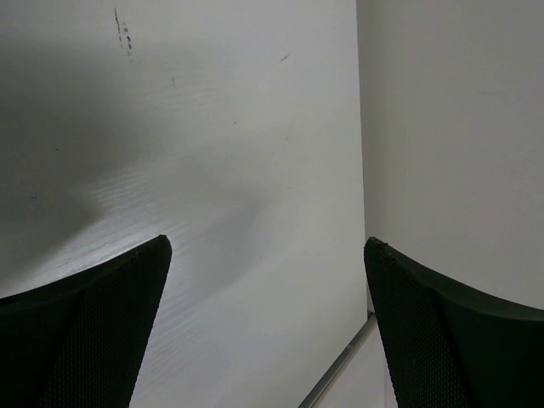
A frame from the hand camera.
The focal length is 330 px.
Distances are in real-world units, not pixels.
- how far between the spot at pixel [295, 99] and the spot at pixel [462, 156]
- Best guess: 176mm.
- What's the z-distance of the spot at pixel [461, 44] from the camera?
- Maybe 285mm.
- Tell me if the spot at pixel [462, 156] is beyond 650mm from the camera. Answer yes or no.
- No.
